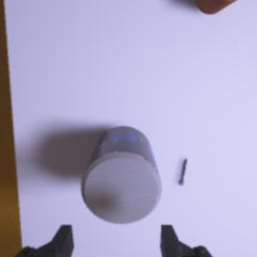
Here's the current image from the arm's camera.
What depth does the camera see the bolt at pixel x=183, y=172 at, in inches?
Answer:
12.5 inches
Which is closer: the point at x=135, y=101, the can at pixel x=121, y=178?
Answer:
the can at pixel x=121, y=178
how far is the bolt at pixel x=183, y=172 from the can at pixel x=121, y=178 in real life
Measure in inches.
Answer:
5.4 inches
